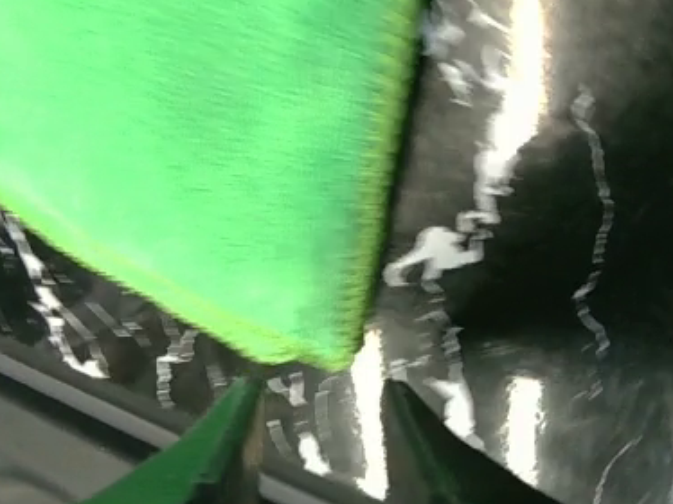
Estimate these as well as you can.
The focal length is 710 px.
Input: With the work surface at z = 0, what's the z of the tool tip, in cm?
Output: 2.0
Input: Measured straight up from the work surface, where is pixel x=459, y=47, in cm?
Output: 0.0
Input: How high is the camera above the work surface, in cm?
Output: 11.0
